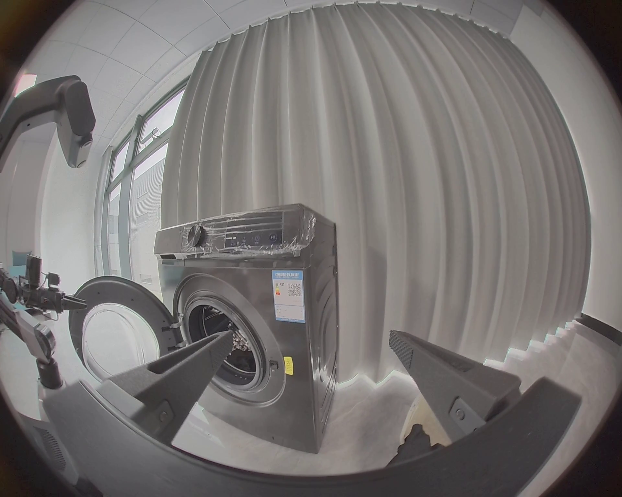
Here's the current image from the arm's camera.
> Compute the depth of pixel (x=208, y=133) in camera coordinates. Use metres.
~0.853 metres
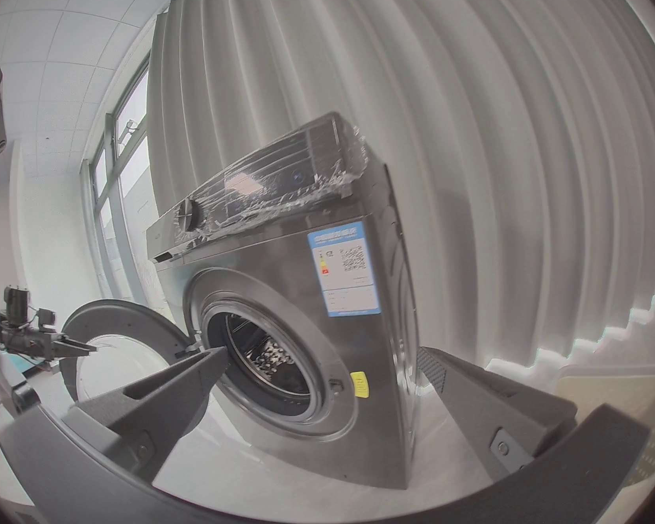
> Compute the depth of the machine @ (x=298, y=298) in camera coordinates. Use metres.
~0.275 metres
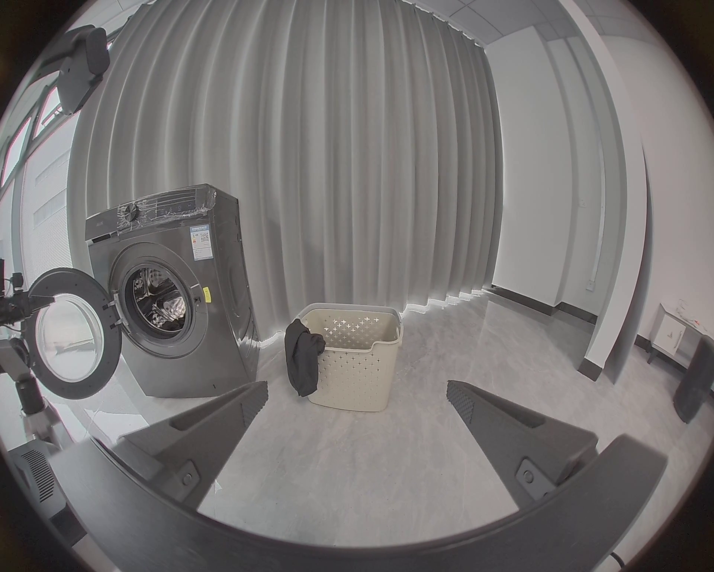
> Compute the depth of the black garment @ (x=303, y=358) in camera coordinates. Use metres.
~0.548 metres
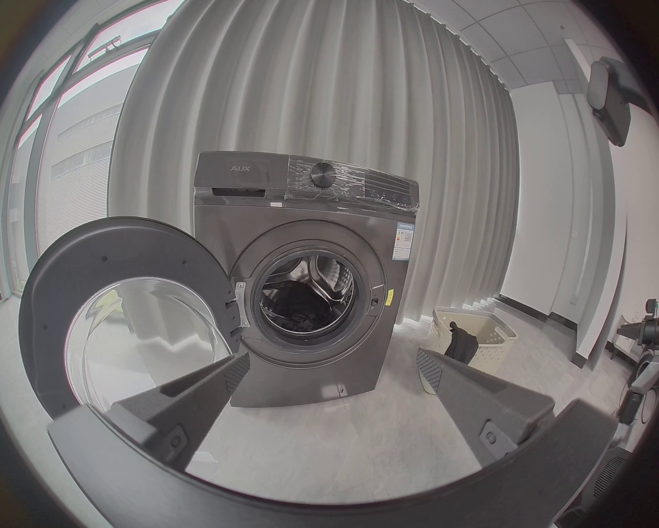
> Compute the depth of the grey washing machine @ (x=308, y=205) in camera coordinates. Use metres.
~0.397 metres
